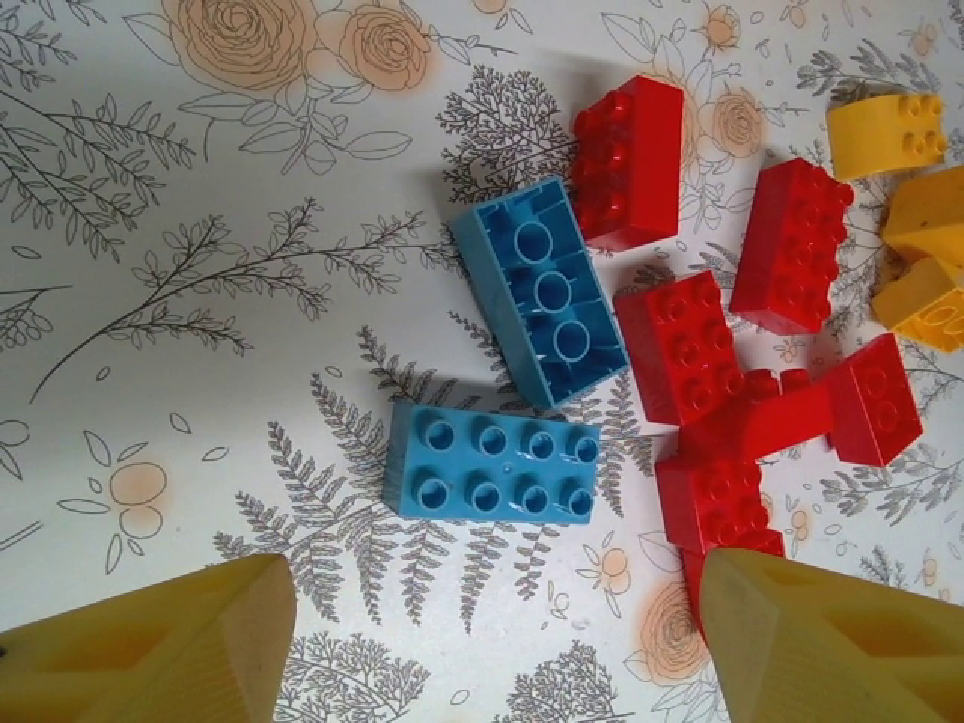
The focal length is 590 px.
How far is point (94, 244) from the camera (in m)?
0.148
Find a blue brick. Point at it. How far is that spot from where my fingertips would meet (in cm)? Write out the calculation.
Where the fingertips would meet: at (498, 577), depth ≈ 9.4 cm
Blue brick: at (520, 241), depth ≈ 18.2 cm
Ahead = object depth - fingertip depth = 18.2 - 9.4 = 8.8 cm
Right of the fingertips ≈ 0.8 cm
Down from the fingertips ≈ -7.2 cm
Total distance = sqrt(ahead^2 + right^2 + down^2) = sqrt(8.8^2 + 0.8^2 + (-7.2)^2) = 11.4 cm
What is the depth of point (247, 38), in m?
0.163
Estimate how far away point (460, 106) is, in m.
0.190
